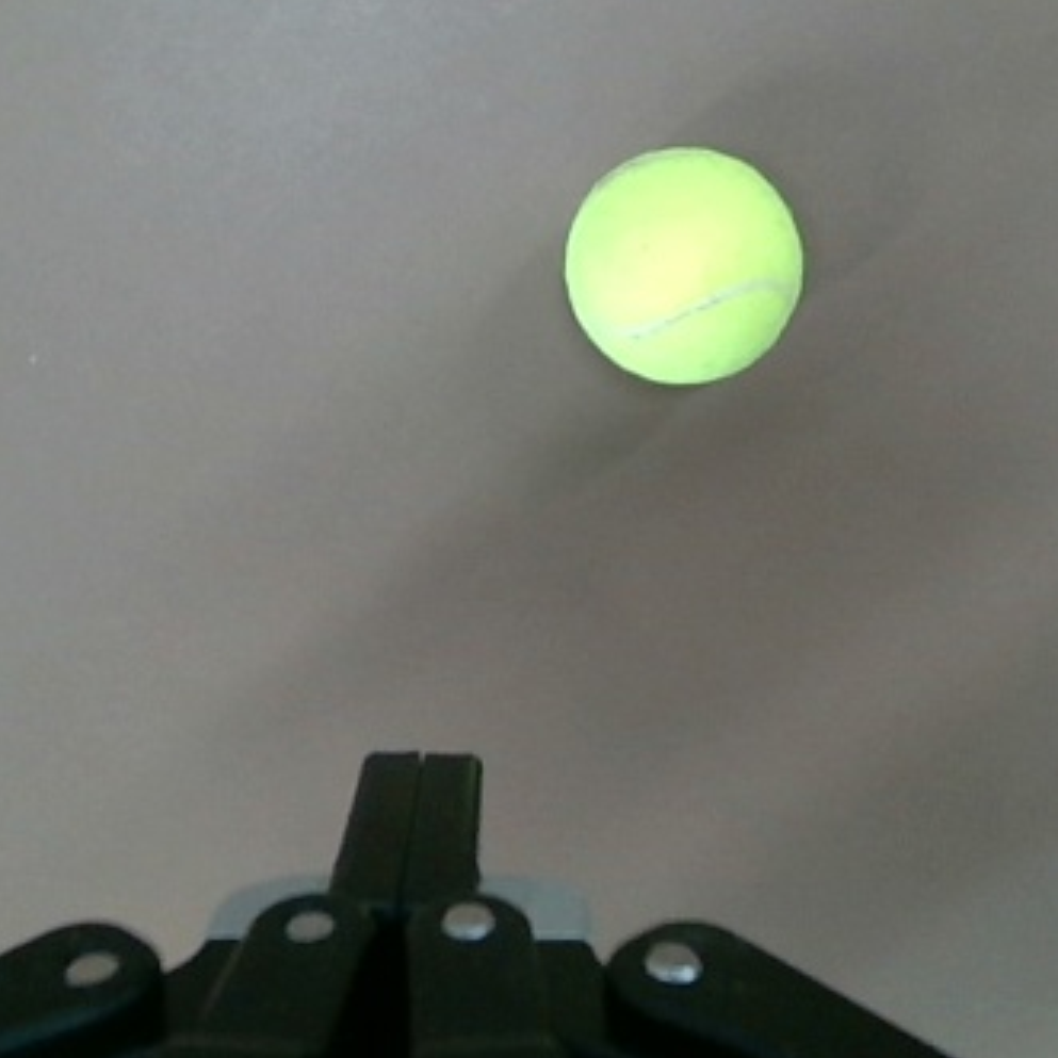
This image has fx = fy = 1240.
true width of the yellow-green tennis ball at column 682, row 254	63 millimetres
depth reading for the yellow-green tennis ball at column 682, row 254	326 millimetres
